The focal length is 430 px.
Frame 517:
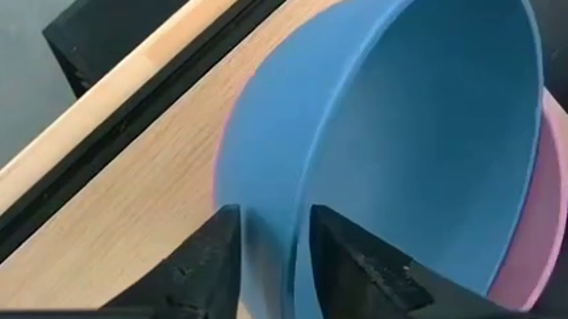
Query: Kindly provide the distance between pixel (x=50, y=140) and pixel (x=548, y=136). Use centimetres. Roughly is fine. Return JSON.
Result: {"answer_cm": 25}
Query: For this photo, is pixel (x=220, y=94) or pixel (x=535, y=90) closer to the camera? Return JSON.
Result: {"answer": "pixel (x=535, y=90)"}
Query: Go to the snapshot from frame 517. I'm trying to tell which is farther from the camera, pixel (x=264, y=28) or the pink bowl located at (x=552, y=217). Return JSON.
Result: {"answer": "pixel (x=264, y=28)"}
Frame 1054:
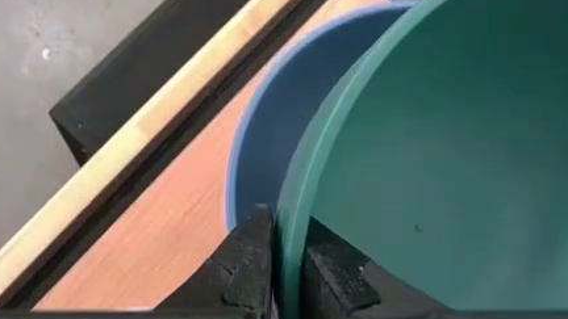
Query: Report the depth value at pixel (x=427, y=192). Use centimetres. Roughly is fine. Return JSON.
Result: {"answer_cm": 14}
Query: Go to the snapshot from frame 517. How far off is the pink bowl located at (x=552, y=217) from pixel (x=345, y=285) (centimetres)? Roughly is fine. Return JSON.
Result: {"answer_cm": 15}
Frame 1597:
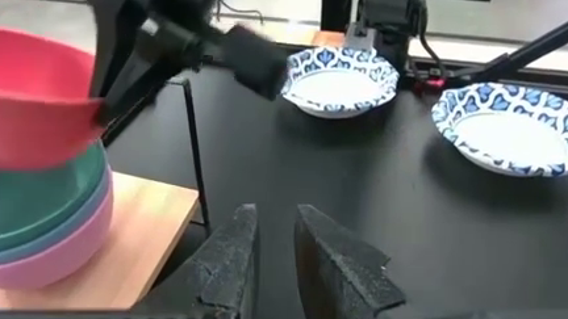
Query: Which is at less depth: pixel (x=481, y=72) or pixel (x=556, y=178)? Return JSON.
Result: {"answer": "pixel (x=556, y=178)"}
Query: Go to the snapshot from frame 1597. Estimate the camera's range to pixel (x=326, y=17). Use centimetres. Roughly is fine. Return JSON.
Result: {"answer_cm": 111}
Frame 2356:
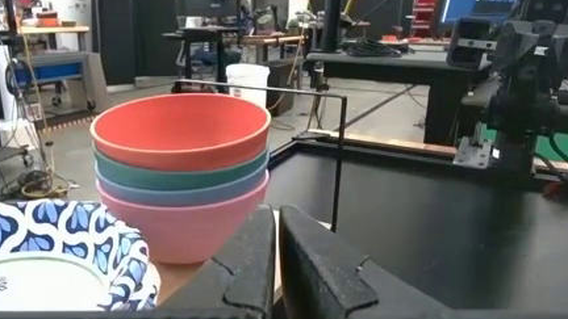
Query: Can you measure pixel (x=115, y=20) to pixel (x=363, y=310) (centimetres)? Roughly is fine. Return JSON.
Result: {"answer_cm": 584}
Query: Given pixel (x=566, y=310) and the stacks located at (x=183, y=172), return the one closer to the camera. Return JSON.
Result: {"answer": "stacks located at (x=183, y=172)"}
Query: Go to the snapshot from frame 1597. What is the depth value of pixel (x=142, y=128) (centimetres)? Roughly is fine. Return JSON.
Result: {"answer_cm": 62}
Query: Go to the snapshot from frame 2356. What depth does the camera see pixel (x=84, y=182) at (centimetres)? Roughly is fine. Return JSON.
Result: {"answer_cm": 287}
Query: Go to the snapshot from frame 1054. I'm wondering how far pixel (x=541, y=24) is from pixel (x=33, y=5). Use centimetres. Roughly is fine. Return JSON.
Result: {"answer_cm": 125}
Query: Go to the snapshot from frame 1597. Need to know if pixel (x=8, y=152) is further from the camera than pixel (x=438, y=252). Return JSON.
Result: {"answer": false}
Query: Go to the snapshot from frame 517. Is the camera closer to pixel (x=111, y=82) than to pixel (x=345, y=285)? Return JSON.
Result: {"answer": false}
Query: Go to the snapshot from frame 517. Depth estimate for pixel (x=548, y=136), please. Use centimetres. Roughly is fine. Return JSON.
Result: {"answer_cm": 20}
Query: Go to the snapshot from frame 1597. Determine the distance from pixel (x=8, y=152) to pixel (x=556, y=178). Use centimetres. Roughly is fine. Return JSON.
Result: {"answer_cm": 57}
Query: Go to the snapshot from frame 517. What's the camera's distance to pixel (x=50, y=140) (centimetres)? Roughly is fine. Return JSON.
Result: {"answer_cm": 24}
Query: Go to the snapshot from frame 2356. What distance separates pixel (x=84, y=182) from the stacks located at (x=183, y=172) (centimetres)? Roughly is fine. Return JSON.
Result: {"answer_cm": 291}
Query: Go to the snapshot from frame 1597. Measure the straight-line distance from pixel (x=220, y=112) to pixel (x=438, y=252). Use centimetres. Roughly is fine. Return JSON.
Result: {"answer_cm": 36}
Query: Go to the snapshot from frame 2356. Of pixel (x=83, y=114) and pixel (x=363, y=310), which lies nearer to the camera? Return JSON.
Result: {"answer": "pixel (x=363, y=310)"}
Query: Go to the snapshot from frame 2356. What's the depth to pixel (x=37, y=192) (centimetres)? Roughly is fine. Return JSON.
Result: {"answer_cm": 263}
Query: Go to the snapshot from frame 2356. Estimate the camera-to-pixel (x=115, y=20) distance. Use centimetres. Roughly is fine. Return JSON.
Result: {"answer_cm": 518}
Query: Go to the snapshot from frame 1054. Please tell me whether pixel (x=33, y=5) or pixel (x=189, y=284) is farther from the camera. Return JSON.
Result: {"answer": "pixel (x=33, y=5)"}
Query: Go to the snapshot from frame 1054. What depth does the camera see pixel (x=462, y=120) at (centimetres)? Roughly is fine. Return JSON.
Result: {"answer_cm": 13}
